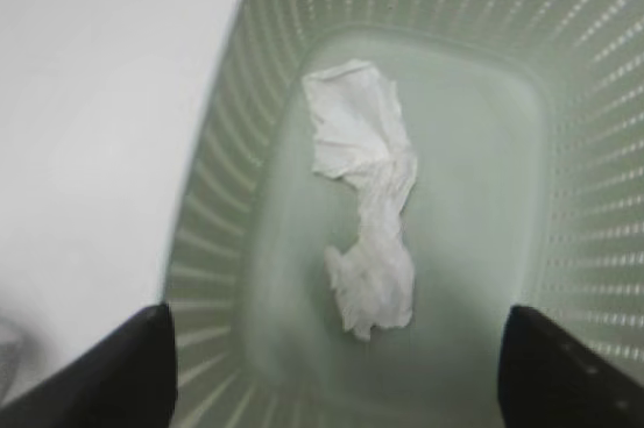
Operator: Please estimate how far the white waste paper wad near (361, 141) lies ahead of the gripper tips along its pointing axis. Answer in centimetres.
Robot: 14.9 cm
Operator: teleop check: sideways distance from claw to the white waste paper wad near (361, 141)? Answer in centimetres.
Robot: right by 1.4 cm
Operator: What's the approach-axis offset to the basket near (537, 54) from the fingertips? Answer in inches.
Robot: 6.6 in
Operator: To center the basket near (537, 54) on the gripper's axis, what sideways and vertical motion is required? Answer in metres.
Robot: right by 0.094 m, up by 0.038 m
